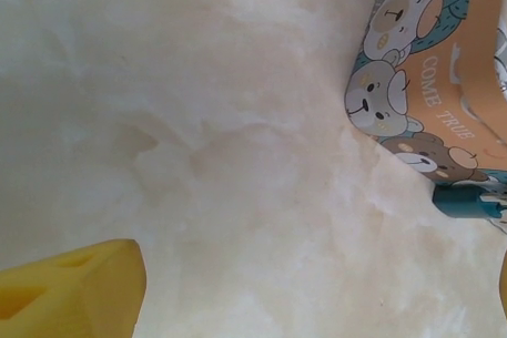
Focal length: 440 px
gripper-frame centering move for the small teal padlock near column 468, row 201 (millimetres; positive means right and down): [70, 60]
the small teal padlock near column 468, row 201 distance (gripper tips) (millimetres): 134
